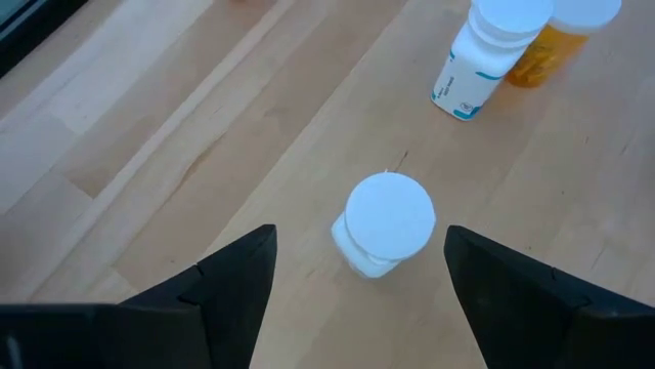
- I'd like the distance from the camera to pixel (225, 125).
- roughly 0.255 meters
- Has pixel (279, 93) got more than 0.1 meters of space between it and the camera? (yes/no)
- yes
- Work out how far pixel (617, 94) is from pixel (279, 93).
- roughly 0.257 meters
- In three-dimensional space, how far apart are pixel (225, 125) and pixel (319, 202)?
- roughly 0.096 meters
